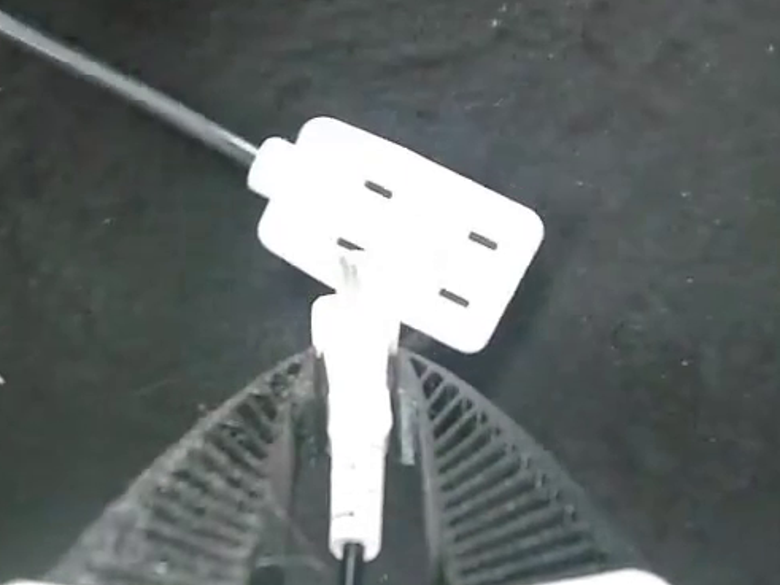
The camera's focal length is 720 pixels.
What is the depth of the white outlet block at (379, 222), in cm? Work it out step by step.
True span ≈ 5.6 cm
Edges: (256, 162), (515, 290)
Apparent span = √((515 − 256)² + (290 − 162)²) = 289 px
Distance = focal length × true span / apparent span = 720 × 5.6 / 289 = 14.0 cm
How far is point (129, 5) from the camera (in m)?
0.150
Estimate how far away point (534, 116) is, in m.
0.151
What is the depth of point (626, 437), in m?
0.155
